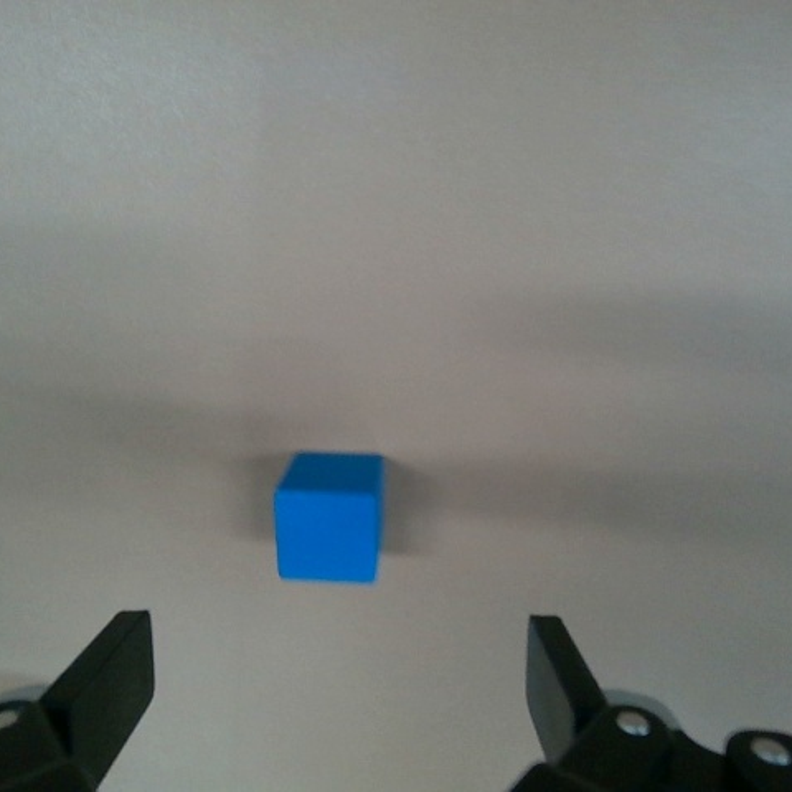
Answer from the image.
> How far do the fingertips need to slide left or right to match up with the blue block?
left 1.5 cm
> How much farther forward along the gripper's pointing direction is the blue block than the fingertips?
13.9 cm
